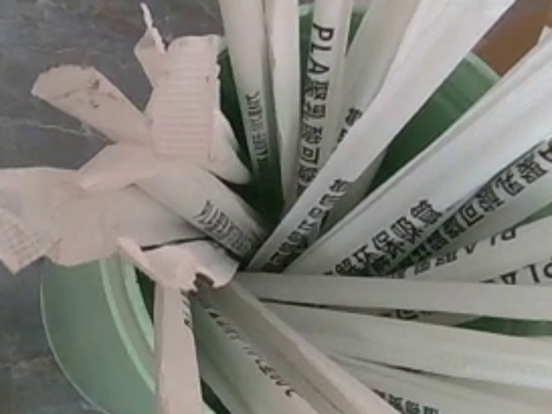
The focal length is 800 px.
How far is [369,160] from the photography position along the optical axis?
7.14 inches

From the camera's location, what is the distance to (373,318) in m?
0.189

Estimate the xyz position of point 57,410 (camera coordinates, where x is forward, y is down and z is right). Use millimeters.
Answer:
(287, 75, -81)

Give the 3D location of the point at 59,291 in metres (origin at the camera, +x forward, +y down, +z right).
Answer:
(0.262, 0.029, -0.073)

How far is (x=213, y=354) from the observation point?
0.556ft

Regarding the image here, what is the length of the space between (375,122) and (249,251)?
0.166 feet

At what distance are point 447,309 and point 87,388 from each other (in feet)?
0.485

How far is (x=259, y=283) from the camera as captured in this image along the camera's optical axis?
0.208 m

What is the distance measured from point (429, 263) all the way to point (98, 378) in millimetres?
121

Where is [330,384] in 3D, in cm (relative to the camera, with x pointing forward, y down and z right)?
(15.2, 3.3, 1.0)

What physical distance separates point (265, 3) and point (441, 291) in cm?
8.0

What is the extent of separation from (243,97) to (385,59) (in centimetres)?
3.1

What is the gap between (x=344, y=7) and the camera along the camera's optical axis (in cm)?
16.8

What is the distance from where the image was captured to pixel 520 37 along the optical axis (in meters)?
0.351

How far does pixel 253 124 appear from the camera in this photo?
18.0 cm

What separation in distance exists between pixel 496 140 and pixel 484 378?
0.052 metres

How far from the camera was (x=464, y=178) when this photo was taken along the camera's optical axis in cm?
19.3

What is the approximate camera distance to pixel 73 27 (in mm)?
318
